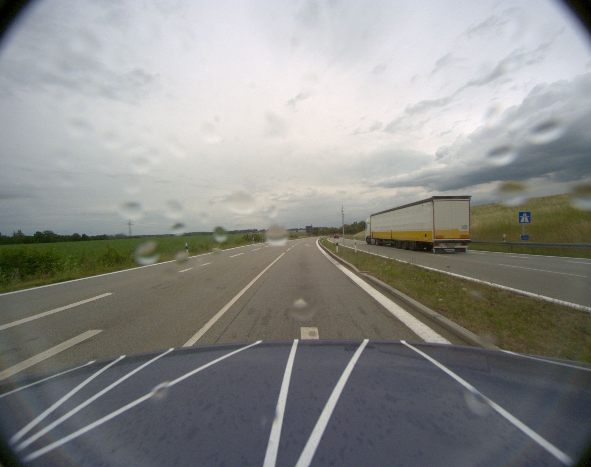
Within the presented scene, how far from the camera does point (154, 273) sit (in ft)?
31.4

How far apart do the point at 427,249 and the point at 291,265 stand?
37.4 ft

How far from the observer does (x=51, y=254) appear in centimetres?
1040

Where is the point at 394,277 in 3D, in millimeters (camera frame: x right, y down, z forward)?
(3377, 1438, 7161)

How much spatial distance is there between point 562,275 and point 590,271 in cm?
186

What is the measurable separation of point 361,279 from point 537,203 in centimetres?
4157

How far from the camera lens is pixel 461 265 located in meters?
10.0

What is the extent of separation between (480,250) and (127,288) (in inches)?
908

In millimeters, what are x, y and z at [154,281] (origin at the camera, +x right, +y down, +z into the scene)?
(-5195, 1676, 7572)

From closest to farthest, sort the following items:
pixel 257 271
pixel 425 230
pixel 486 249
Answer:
pixel 257 271 → pixel 425 230 → pixel 486 249

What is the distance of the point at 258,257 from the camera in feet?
48.4

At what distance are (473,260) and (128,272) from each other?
1847cm

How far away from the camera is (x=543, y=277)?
702 cm

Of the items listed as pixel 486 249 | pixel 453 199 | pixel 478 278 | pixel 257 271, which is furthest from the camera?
pixel 486 249

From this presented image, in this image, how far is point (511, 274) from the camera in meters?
7.72

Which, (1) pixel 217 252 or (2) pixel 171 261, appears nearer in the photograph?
(2) pixel 171 261

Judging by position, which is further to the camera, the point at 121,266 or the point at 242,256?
the point at 242,256

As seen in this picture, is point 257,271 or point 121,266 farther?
point 121,266

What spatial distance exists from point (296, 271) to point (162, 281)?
5185 millimetres

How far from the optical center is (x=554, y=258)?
12.1m

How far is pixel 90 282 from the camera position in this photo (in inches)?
320

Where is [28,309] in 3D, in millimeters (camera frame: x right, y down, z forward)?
(-6598, 1808, 5104)

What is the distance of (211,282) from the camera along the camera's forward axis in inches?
288
